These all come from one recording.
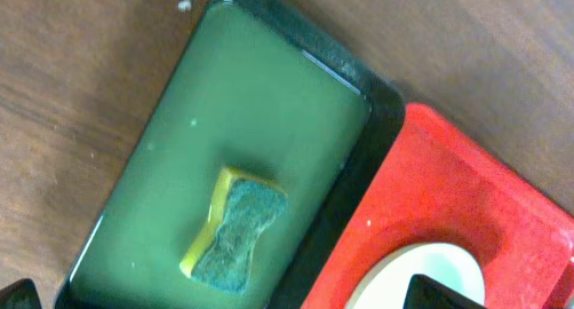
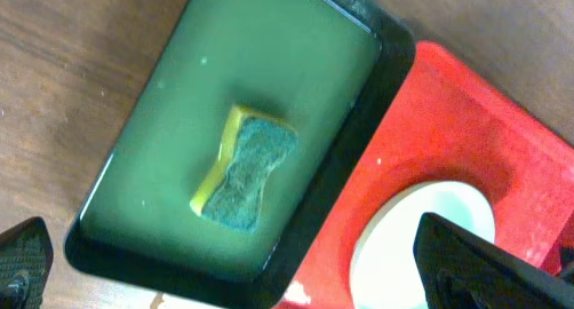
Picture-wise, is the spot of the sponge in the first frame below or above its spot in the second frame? below
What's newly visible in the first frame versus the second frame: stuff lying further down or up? up
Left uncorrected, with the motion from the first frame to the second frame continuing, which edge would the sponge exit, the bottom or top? top
